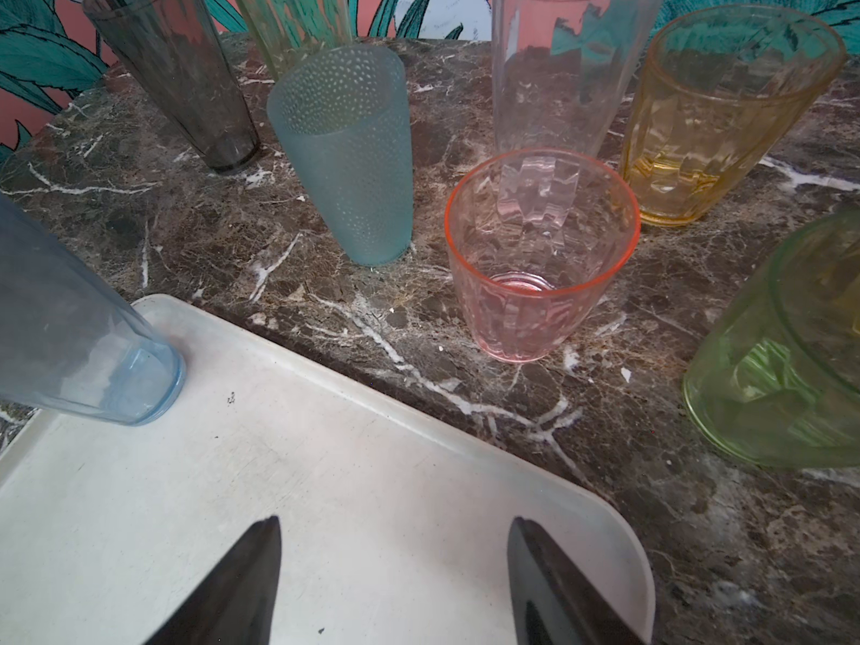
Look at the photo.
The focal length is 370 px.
Work out how far the gripper fingertips are from the short pink tumbler at 541,210.
A. 181 millimeters B. 89 millimeters C. 44 millimeters D. 21 millimeters
-> A. 181 millimeters
Should the end effector go left or right so it's aligned with the teal tumbler at 339,102?
A. left B. right
-> A. left
The teal tumbler at 339,102 - up or down from the gripper axis in the wrist image?
A. down B. up
-> B. up
Which way, and how far, should the hand shift sideways to be centered on the tray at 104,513?
A. 180 millimeters to the left B. 180 millimeters to the right
-> A. 180 millimeters to the left
